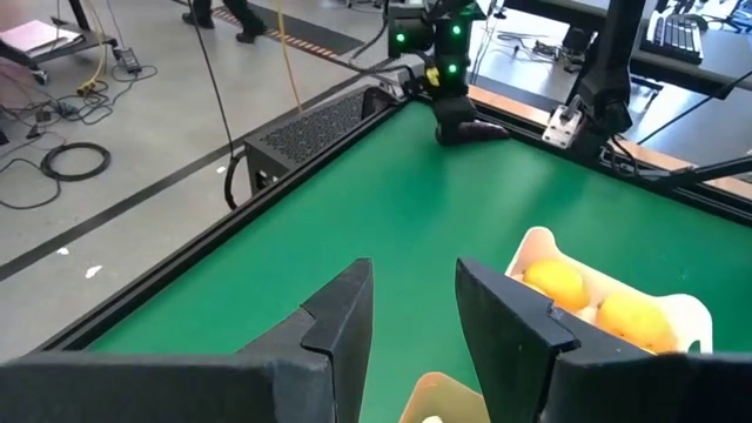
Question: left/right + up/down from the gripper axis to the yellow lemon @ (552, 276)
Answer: The sideways and vertical offset from the gripper's axis to the yellow lemon @ (552, 276) is 18.8 cm to the right and 15.9 cm down.

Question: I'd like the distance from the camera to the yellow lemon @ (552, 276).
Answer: Along the camera's viewing axis, the yellow lemon @ (552, 276) is 43.4 cm out.

